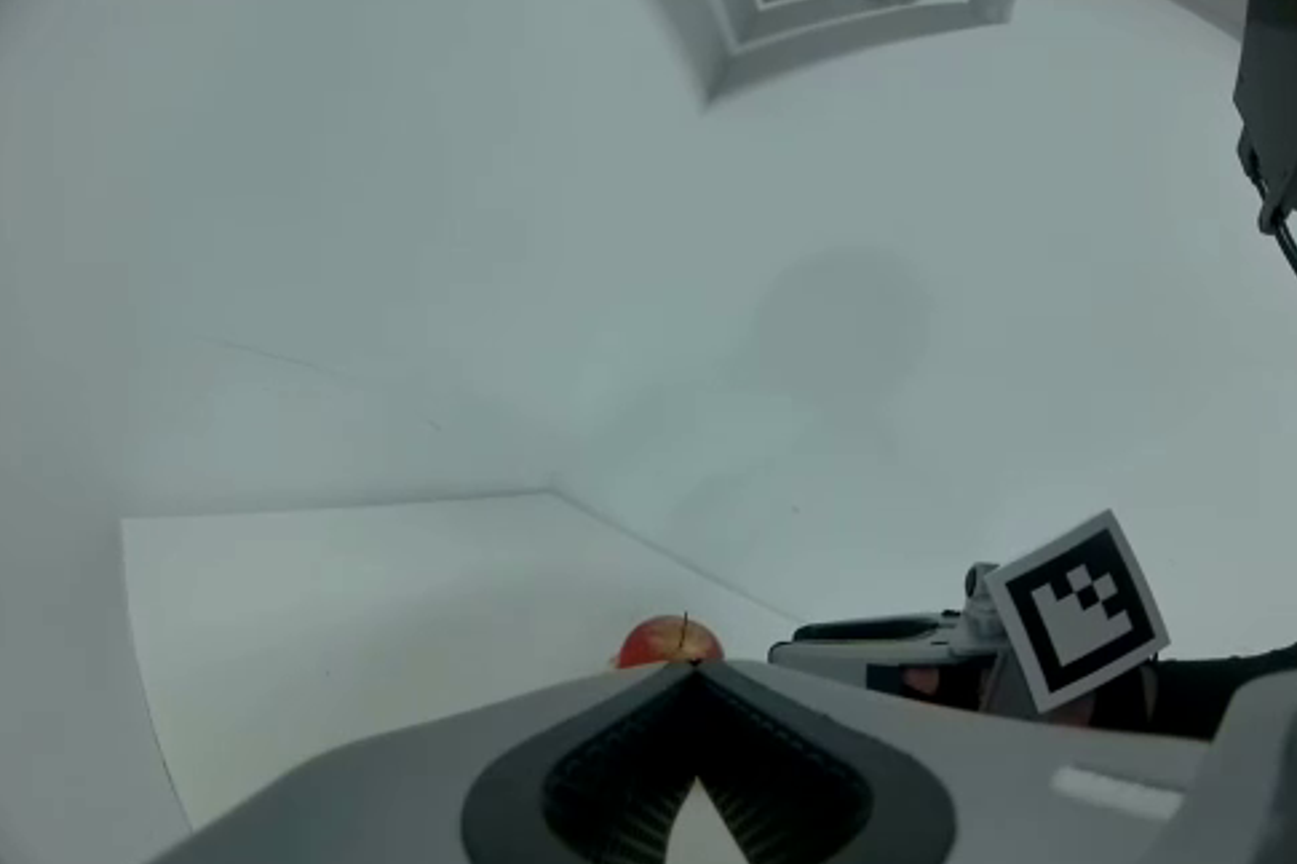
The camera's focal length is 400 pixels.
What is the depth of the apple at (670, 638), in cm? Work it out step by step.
Actual size ≈ 6.6 cm
Opposite edges: (625, 643), (715, 635)
Size in the image = √((715 − 625)² + (643 − 635)²) = 90 px
Distance from the camera = focal length × actual size / size in the image = 400 × 6.6 / 90 = 29.3 cm
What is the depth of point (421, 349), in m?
0.390
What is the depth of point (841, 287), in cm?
57.1
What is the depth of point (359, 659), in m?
0.209
